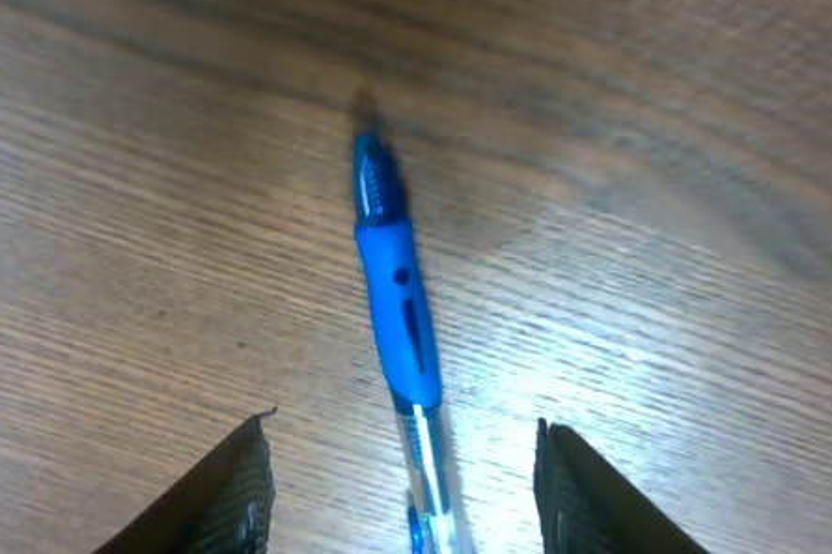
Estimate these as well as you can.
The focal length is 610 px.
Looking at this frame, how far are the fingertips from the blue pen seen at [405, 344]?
Right now, the blue pen seen at [405, 344] is 1.0 in from the gripper tips.
